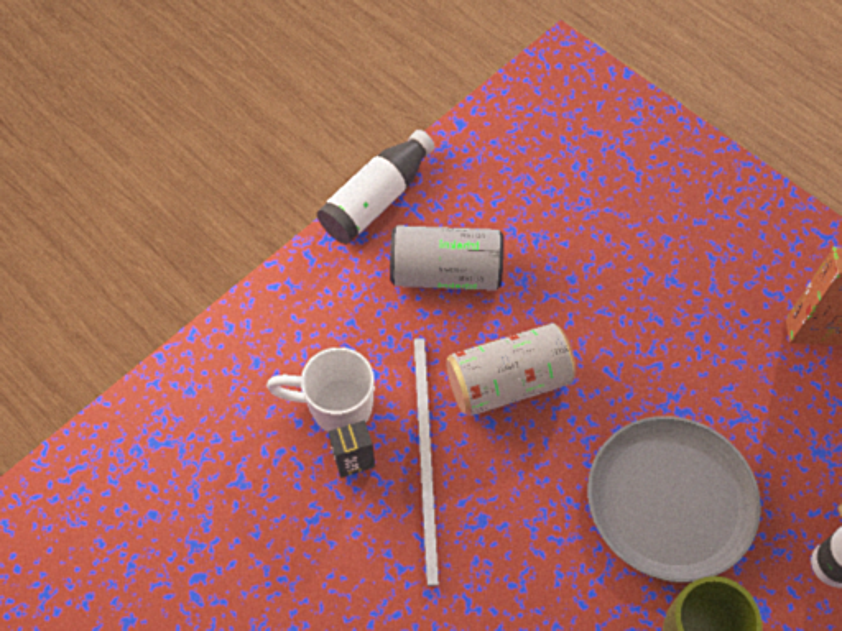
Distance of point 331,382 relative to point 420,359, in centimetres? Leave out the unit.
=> 9.8
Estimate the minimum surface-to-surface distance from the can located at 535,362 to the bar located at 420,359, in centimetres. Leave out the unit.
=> 2.4
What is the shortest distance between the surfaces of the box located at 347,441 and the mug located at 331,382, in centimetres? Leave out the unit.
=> 1.2
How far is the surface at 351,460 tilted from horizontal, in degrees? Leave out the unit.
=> 90
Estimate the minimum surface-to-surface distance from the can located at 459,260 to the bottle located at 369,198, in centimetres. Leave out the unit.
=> 3.5
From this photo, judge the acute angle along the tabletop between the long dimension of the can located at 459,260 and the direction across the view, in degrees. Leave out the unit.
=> 3
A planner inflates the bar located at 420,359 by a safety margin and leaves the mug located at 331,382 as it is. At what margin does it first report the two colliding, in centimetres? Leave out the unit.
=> 4.8
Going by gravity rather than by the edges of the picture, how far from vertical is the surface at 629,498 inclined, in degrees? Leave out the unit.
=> 90
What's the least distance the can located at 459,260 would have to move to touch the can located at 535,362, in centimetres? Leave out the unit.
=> 6.5
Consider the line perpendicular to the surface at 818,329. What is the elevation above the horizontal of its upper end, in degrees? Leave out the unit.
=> 0
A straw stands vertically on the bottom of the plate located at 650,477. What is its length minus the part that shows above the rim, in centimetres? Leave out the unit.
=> 1.2
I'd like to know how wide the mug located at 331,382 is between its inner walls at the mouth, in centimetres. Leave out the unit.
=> 6.8
